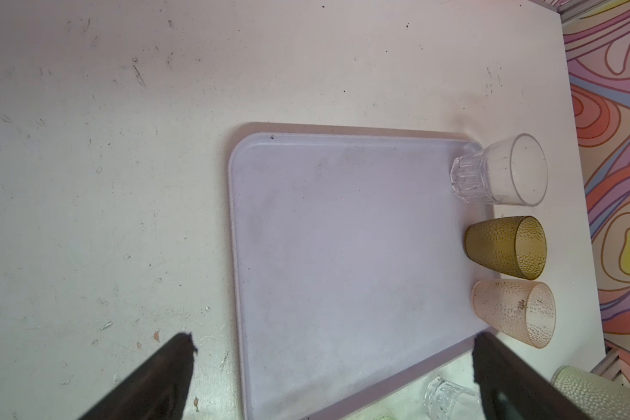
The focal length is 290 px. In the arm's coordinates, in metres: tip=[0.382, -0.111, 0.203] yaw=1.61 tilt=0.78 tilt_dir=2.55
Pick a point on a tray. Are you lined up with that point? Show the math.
Tray: at (357, 275)
Going straight down, the gripper lands at: (224, 276)
Error right in the picture: about 0.141 m
Error up in the picture: about -0.009 m
Picture right, in the arm's axes = (cos(yaw), sin(yaw)) = (cos(1.61), sin(1.61)) = (-0.039, 0.999)
Picture up, in the arm's axes = (-sin(yaw), cos(yaw)) = (-0.999, -0.039)
Move = error right * picture right + error up * picture up = 0.141 * (-0.039, 0.999) + (-0.009) * (-0.999, -0.039) = (0.003, 0.141) m
Target = tip + move = (0.382, -0.111) + (0.003, 0.141) = (0.385, 0.030) m
Length of the move = sqrt(0.003^2 + 0.141^2) = 0.141 m
Lined up (within 0.02 m)? 0.141 >= 0.02, so no
